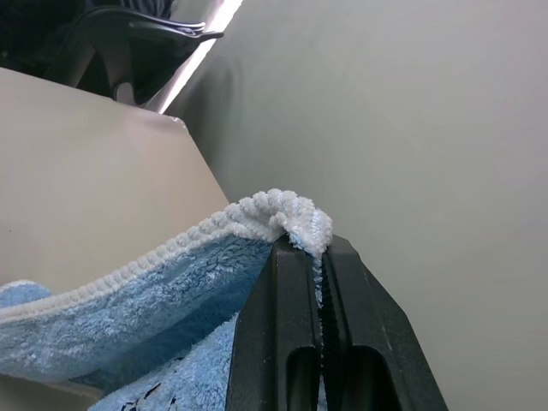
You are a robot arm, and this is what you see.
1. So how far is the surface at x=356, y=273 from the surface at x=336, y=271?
0.4 cm.
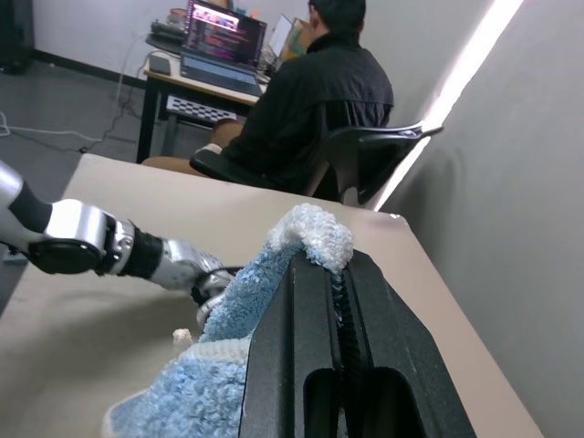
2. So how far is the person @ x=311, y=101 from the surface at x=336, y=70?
10.7 cm.
